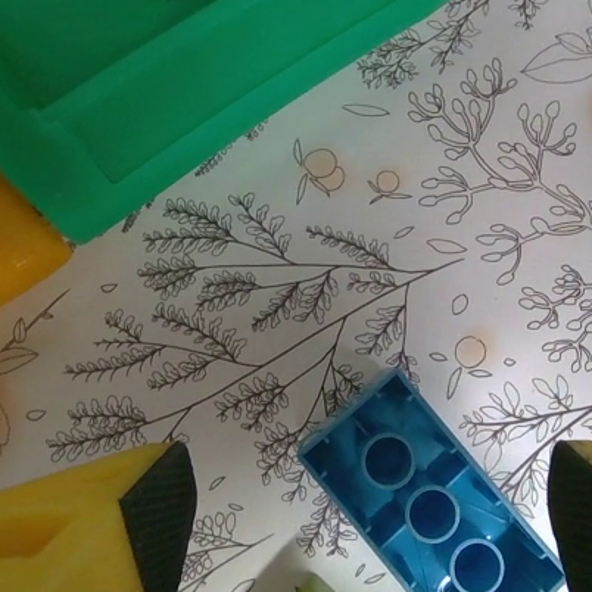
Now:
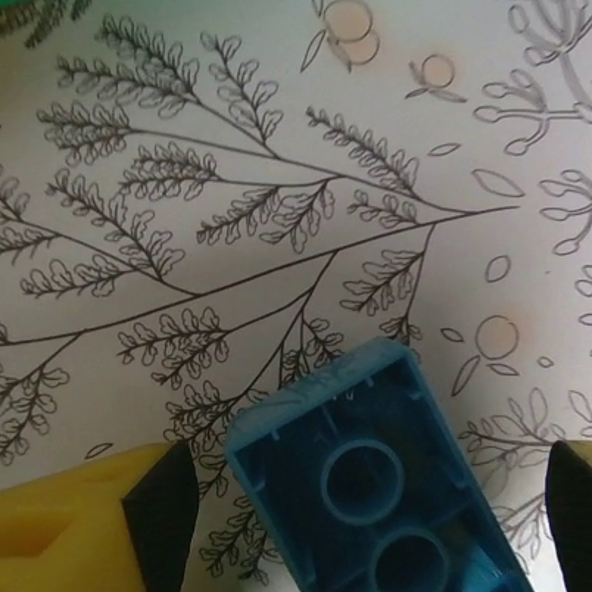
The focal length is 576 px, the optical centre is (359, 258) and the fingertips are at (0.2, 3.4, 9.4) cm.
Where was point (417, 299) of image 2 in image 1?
[408, 337]
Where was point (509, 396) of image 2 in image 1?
[489, 391]
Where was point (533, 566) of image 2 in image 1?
[535, 510]
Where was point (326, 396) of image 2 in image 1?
[352, 410]
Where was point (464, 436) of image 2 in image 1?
[463, 426]
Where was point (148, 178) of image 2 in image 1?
[213, 297]
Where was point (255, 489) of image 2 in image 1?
[321, 476]
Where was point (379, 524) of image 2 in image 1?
[407, 490]
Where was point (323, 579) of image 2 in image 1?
[378, 530]
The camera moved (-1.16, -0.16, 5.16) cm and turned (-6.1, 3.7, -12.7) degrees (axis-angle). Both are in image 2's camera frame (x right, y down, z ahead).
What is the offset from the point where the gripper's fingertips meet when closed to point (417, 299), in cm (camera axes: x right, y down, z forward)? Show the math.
Same point in image 1: (408, 337)
Lens distortion: small
Corrected for the turn = (408, 337) rotated by (6.1, -3.7, 12.7) degrees = (359, 280)
Shift in x = 359 − 417 = -58 px
Pixels from centre = 359 − 359 = 0 px
Depth = (focal length × move right − pixels from centre × move ahead) / shift = (576 × (-1.16) − 0 × 5.16) / (-58) = (-668.16 − 0) / (-58) = -668.16 / (-58) = 11.5 cm
Right of the camera = (x − centre x) × depth / focal length = (417 − 359) × 11.5 / 576 = 1.2 cm
Down from the camera = (y − centre y) × depth / focal length = (299 − 258) × 11.5 / 576 = 0.8 cm
Offset = (right, down, depth) − fingertips = (1.2, 0.8, 11.5) − (0.2, 3.4, 9.4) = (1.0, -2.6, 2.1) cm
Between the fingers? no
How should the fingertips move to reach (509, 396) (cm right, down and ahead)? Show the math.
Same point in image 1: (489, 391)
Lens distortion: small
Corrected for the turn = (489, 391) rotated by (6.1, -3.7, 12.7) degrees = (424, 347)
Shift in x = 424 − 509 = -85 px
Pixels from centre = 424 − 359 = 65 px
Depth = (focal length × move right − pixels from centre × move ahead) / shift = (576 × (-1.16) − 65 × 5.16) / (-85) = (-668.16 − 335.4) / (-85) = -1003.56 / (-85) = 11.8 cm
Right of the camera = (x − centre x) × depth / focal length = (509 − 359) × 11.8 / 576 = 3.1 cm
Down from the camera = (y − centre y) × depth / focal length = (396 − 258) × 11.8 / 576 = 2.8 cm
Offset = (right, down, depth) − fingertips = (3.1, 2.8, 11.8) − (0.2, 3.4, 9.4) = (2.9, -0.6, 2.4) cm
Between the fingers? no
